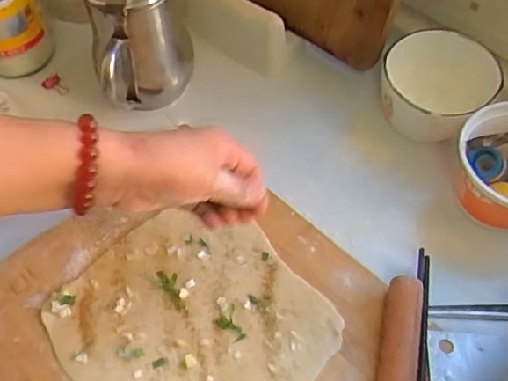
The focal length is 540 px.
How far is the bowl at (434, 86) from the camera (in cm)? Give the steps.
Edges: (380, 84), (503, 84)
Physical size ≈ 12.3 cm
Size in pixels = 503 − 380 = 123 px
Distance = focal length × physical size ÷ size in pixels = 540 × 12.3 ÷ 123 = 54.0 cm
